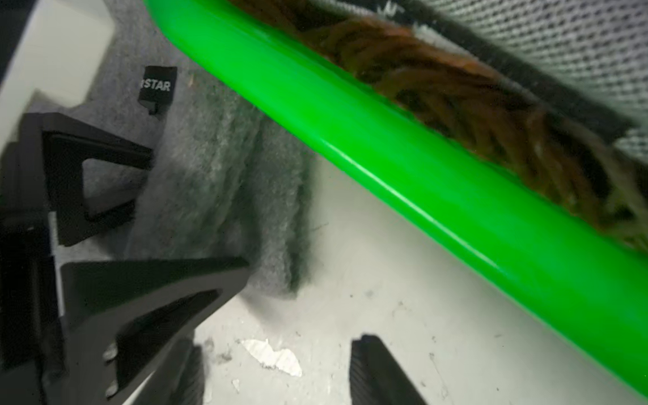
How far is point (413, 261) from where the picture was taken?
18.2 cm
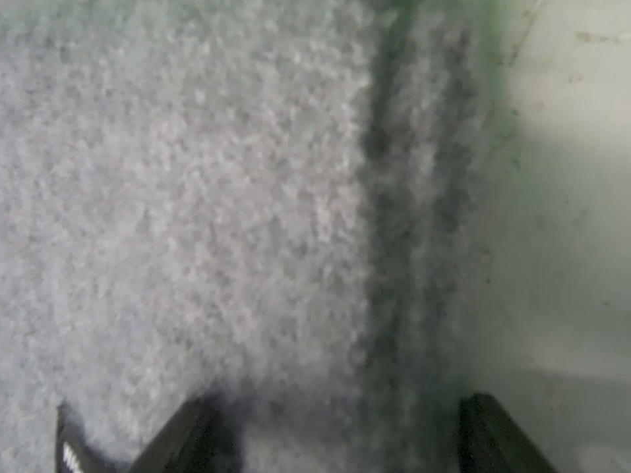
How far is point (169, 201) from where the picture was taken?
9.8 cm
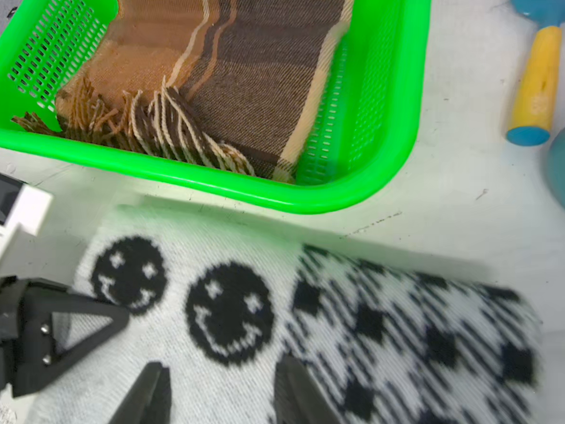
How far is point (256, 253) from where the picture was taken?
26.3 cm
